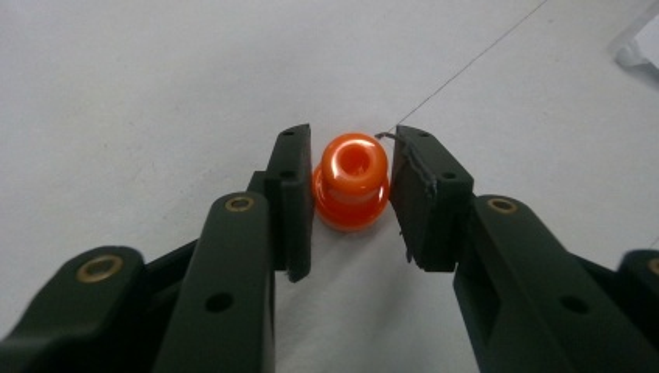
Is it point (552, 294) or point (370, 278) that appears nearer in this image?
point (552, 294)

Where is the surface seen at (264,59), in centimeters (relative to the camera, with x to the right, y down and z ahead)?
(-2.7, -5.3, 13.9)

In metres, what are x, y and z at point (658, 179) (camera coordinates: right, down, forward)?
(0.120, -0.003, 0.123)

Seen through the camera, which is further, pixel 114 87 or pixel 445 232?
pixel 114 87

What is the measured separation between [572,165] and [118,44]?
0.620ft

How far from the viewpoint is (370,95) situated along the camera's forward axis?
134 millimetres

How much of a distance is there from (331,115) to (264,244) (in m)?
0.079

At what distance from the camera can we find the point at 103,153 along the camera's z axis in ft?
0.420

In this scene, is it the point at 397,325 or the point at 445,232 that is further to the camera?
the point at 397,325

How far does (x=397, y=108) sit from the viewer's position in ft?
0.433

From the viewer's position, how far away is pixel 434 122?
13.0cm

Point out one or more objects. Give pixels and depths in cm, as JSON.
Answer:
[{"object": "white table", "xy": [156, 94], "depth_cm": 13.5}]

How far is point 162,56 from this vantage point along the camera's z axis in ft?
0.461

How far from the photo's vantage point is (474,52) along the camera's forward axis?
0.458 feet

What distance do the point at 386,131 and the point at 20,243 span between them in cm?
13.7

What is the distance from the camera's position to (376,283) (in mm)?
113

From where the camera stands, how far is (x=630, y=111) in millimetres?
131
